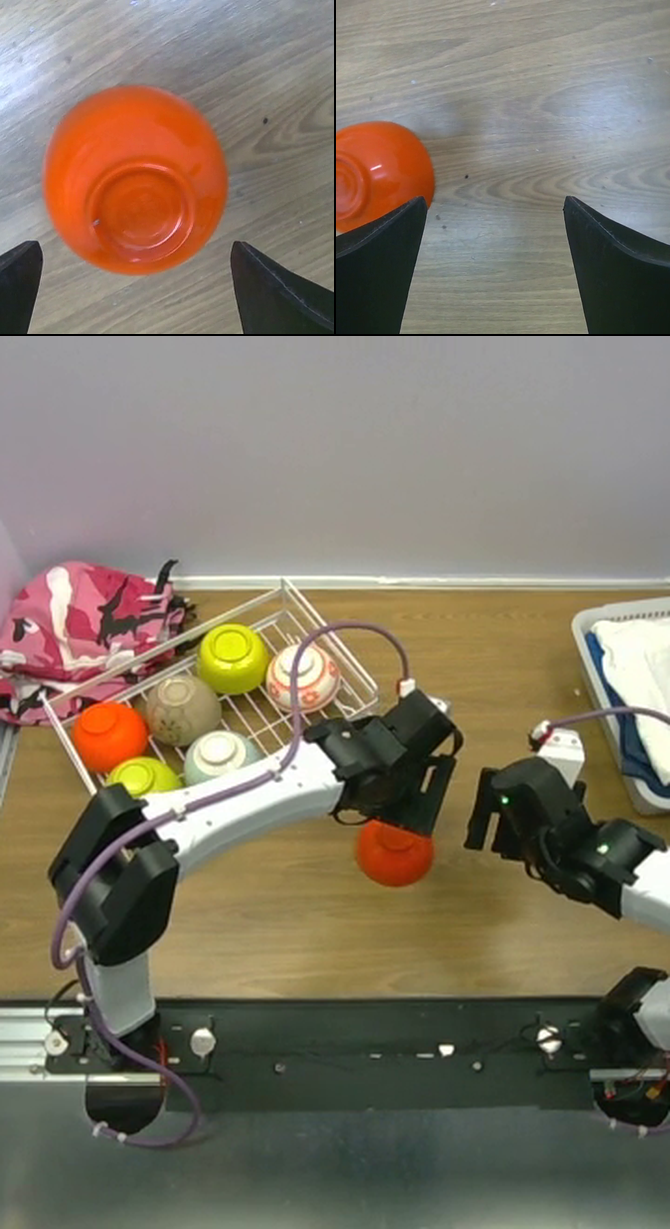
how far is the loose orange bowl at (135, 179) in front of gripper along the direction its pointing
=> 4.1 cm
